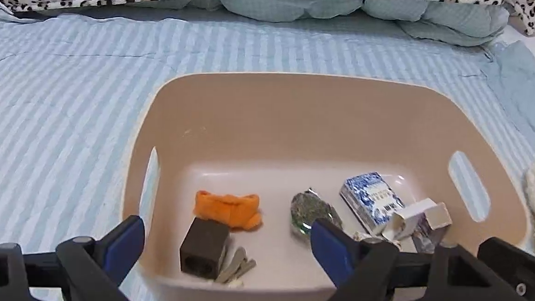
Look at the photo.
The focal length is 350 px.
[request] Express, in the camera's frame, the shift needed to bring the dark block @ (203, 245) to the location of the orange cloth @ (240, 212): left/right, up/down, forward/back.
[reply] right 0.030 meters; up 0.021 meters; forward 0.031 meters
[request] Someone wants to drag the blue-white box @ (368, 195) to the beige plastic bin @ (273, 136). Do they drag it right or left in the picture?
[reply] left
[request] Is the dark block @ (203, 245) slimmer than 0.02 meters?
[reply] no
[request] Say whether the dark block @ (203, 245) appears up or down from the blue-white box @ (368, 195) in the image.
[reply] down
